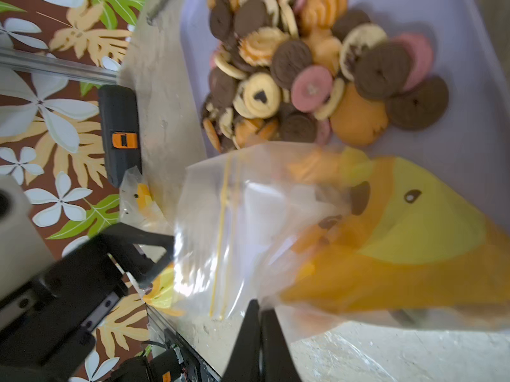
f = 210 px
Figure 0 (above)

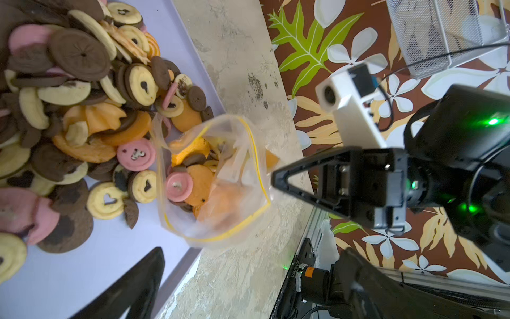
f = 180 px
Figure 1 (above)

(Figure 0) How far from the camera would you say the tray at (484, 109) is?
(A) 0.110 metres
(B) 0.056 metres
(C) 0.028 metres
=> (A)
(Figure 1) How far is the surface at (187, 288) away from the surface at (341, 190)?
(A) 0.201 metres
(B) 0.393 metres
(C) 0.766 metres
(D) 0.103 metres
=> (A)
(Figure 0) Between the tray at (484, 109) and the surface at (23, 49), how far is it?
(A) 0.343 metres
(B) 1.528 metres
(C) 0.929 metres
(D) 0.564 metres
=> (C)
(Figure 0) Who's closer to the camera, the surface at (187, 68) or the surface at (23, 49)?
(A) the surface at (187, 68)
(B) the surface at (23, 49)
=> (A)
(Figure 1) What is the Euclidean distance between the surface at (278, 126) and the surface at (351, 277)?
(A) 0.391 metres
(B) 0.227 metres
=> (A)
